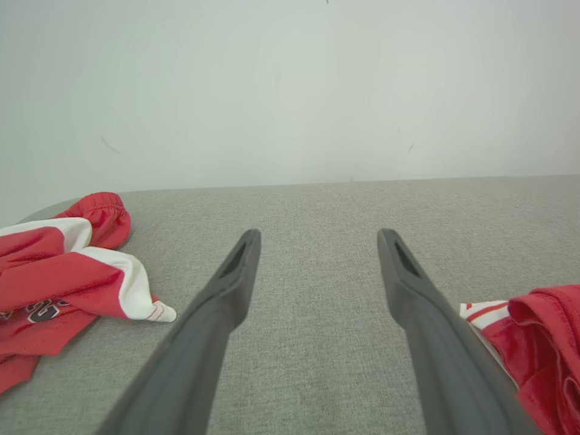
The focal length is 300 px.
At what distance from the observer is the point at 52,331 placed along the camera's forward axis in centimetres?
20.5

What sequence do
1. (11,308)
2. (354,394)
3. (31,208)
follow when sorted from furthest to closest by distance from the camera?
1. (31,208)
2. (11,308)
3. (354,394)

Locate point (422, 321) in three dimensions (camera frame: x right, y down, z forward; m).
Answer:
(0.032, 0.025, 0.070)

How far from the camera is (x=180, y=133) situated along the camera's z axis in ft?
1.743

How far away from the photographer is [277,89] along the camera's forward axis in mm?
500

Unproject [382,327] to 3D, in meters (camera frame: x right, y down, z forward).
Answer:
(0.065, 0.078, 0.207)

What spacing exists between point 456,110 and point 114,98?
60.6cm

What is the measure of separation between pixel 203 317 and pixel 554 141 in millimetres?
780

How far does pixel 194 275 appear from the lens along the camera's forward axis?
261 millimetres

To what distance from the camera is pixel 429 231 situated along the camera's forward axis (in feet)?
0.984

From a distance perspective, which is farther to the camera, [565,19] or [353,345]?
[565,19]

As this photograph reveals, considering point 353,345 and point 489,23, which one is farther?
point 489,23

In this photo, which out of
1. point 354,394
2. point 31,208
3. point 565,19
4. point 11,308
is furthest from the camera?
point 31,208

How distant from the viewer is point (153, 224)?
1.106 feet

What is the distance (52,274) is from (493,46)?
67.5 centimetres

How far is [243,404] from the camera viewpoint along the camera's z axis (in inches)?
6.86

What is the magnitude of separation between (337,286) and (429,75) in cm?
45.1

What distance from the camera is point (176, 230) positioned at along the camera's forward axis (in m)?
0.322

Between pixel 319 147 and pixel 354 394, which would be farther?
pixel 319 147

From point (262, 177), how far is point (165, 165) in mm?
176

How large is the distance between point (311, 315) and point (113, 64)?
0.501 meters

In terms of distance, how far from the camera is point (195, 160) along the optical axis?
55.5 centimetres

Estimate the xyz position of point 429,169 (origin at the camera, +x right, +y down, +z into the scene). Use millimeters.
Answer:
(285, -99, 586)
